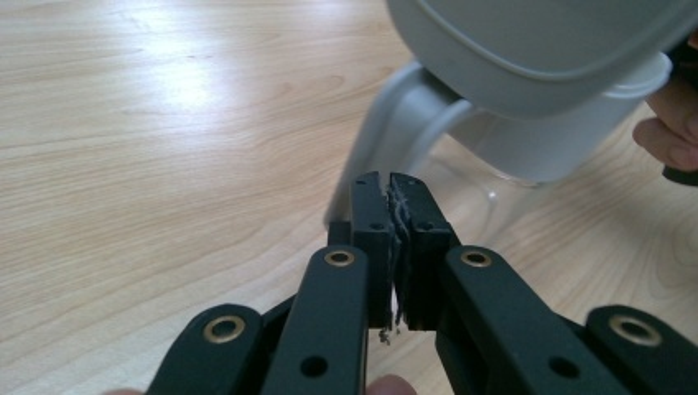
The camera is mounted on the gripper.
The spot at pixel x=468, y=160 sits 23 centimeters from the camera.
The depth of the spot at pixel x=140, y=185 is 16 centimeters.
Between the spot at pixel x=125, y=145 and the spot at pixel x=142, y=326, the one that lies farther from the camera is the spot at pixel x=125, y=145.
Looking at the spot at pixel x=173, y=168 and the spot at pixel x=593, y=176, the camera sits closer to the spot at pixel x=173, y=168.
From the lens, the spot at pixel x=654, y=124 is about 20 centimeters away.
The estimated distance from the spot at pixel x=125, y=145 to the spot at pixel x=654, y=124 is 28 centimeters.
